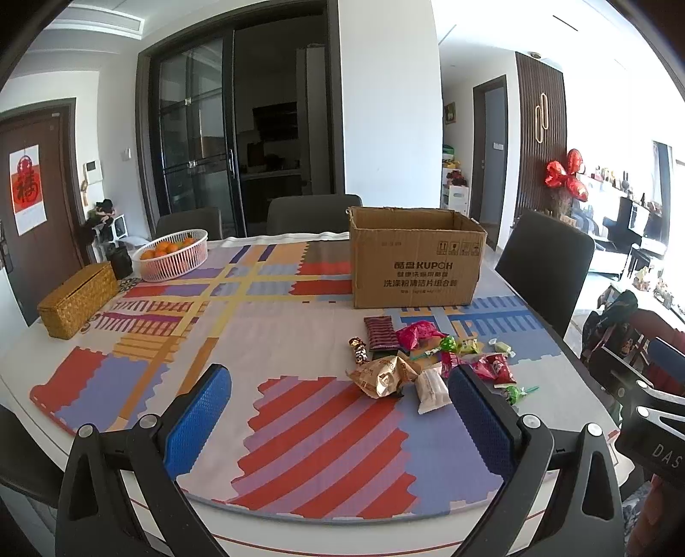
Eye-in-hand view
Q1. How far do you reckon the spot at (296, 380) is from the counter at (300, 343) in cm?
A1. 7.6 cm

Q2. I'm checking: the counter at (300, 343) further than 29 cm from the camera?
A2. Yes

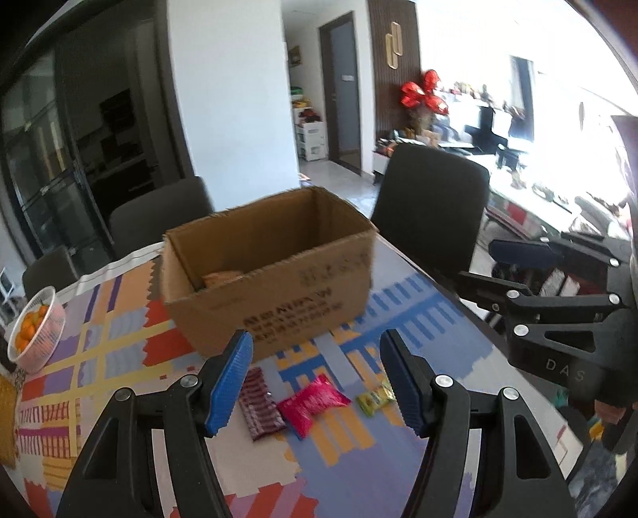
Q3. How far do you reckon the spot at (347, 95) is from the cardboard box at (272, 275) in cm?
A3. 361.3 cm

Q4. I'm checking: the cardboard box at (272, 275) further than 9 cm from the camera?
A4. Yes

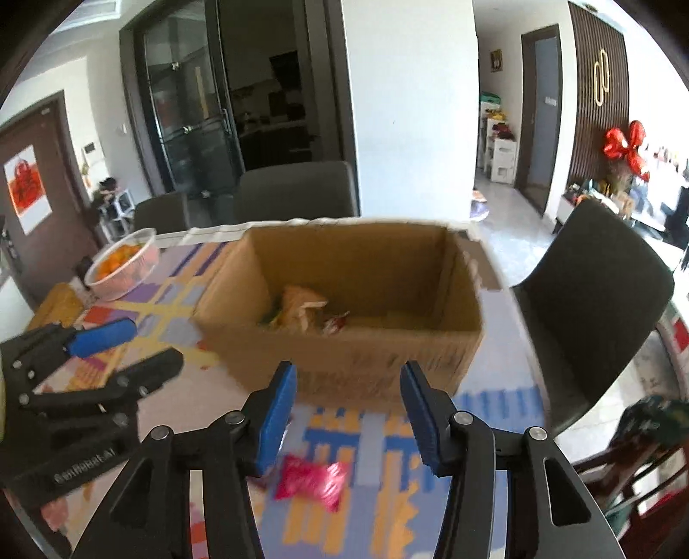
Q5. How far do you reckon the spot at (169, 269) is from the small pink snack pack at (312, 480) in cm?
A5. 59.4 cm

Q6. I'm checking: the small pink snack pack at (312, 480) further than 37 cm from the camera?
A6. No

